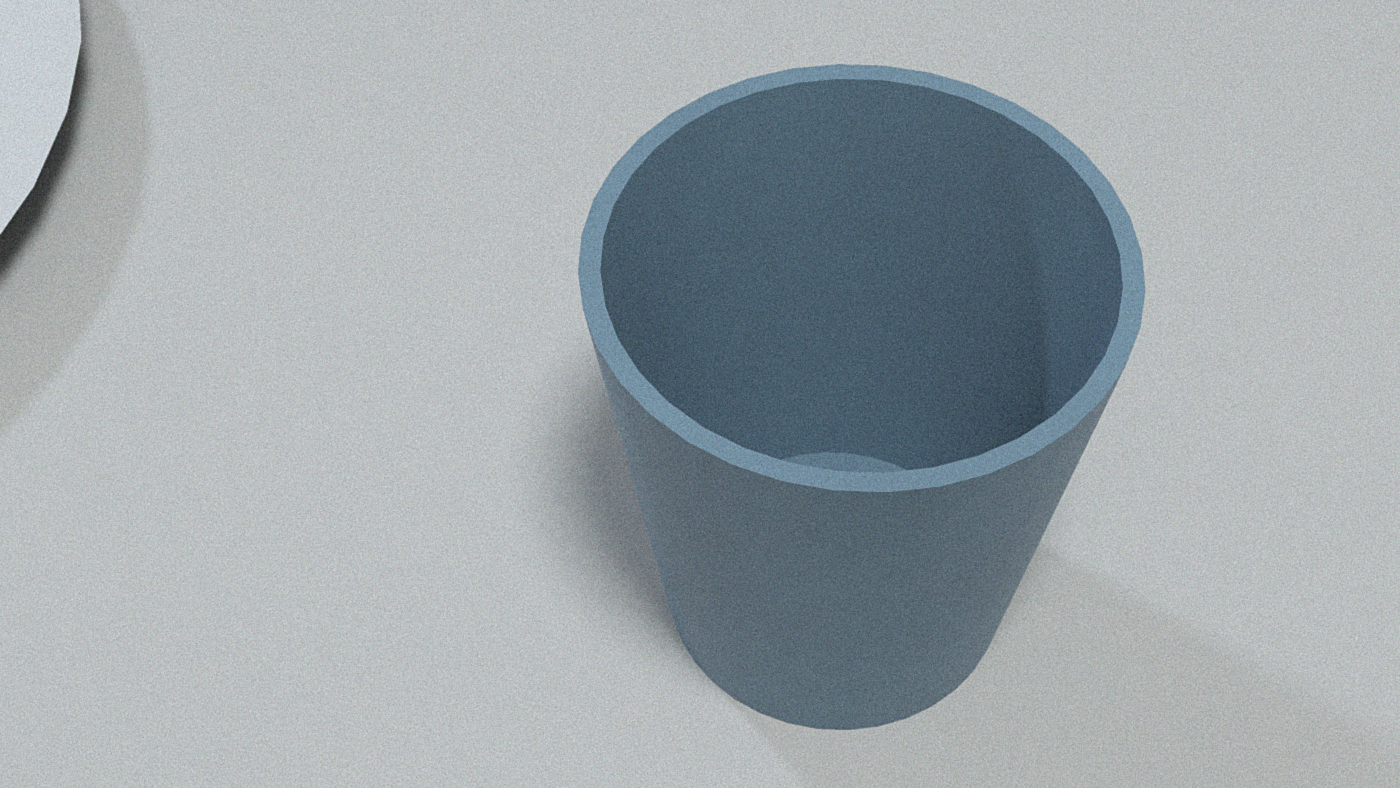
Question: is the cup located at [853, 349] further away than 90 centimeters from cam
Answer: No.

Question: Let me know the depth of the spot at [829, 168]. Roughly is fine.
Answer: Approximately 35 centimeters.

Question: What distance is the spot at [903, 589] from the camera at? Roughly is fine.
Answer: Approximately 32 centimeters.

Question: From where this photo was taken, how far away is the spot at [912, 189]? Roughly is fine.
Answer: Approximately 35 centimeters.

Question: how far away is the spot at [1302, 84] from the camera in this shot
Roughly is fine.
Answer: Approximately 45 centimeters.

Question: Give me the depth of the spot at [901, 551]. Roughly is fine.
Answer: Approximately 31 centimeters.

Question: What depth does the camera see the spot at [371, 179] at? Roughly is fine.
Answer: Approximately 43 centimeters.

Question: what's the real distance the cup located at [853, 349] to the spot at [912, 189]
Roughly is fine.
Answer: Approximately 3 centimeters.

